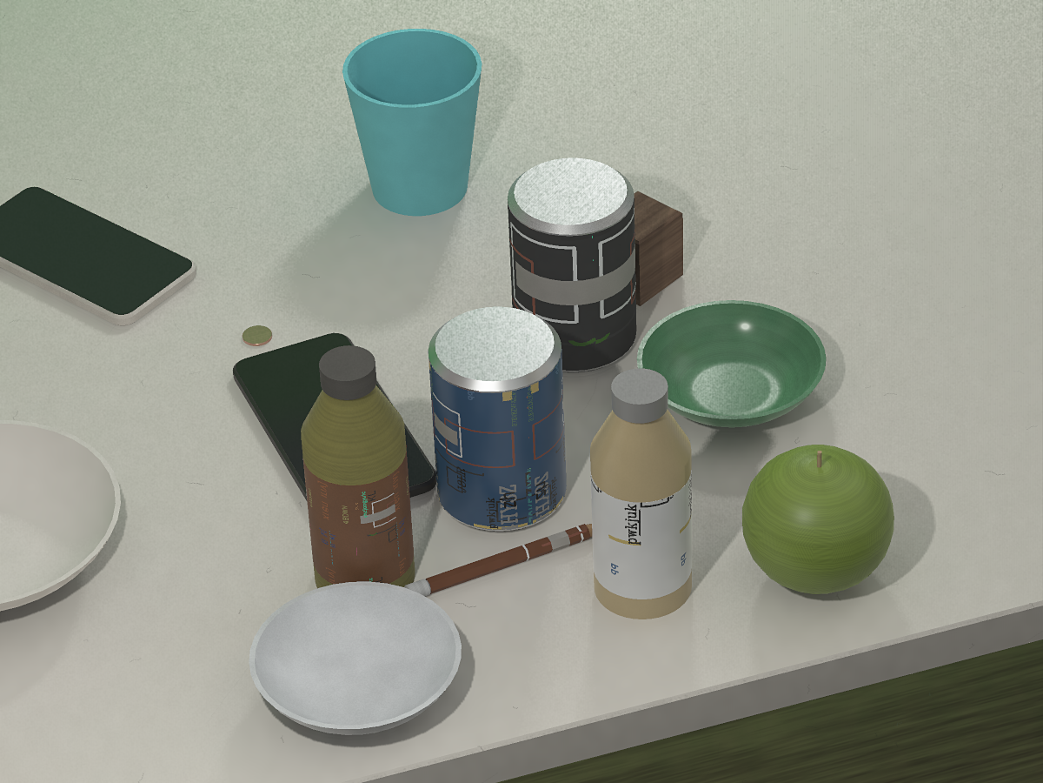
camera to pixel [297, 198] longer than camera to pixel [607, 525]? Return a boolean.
True
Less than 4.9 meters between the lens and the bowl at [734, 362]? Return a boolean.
True
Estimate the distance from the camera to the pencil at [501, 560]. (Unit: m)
1.97 meters.
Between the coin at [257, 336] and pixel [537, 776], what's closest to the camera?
The coin at [257, 336].
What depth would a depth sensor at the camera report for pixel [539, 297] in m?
2.08 meters.
